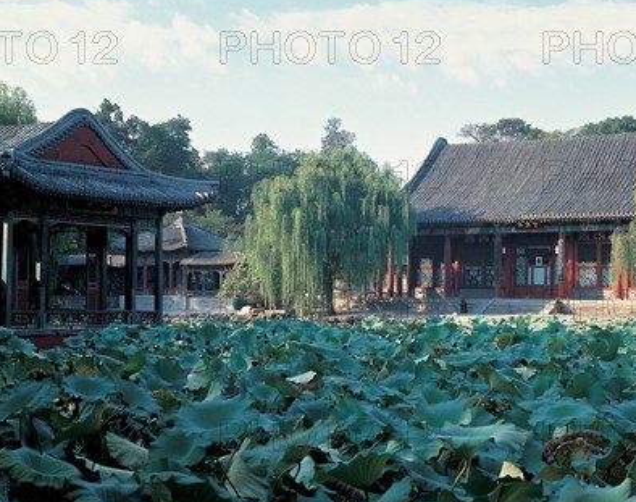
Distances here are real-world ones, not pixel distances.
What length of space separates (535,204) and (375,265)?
666 cm

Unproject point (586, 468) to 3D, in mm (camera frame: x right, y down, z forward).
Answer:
(535, 434, 1869)

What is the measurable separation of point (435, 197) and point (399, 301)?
5.73 meters

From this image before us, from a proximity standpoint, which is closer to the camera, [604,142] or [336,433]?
[336,433]

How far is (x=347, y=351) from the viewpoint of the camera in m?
4.74

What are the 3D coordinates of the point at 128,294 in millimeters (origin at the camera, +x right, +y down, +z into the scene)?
(-3538, 820, 18161)

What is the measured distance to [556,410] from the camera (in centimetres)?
233

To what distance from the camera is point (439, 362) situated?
4323mm

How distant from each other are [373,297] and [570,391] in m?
23.9

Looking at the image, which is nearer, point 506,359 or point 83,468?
point 83,468

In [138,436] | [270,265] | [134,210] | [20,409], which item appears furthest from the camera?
[270,265]

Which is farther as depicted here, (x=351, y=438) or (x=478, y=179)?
(x=478, y=179)

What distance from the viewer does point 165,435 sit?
1784 mm

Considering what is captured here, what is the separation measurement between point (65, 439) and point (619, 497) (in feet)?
3.76

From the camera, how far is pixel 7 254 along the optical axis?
15873 mm

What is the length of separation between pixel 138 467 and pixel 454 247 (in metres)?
28.8

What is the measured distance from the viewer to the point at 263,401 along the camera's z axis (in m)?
2.84

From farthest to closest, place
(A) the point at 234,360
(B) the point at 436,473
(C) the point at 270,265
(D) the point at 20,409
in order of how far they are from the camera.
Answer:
(C) the point at 270,265 → (A) the point at 234,360 → (D) the point at 20,409 → (B) the point at 436,473

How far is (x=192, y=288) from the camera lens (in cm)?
3731

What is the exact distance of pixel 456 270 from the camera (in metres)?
30.0

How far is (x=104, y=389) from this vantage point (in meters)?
2.62

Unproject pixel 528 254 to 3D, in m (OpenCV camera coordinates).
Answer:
(6.54, 0.10, 29.46)

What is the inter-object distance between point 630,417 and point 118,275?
33.1 meters
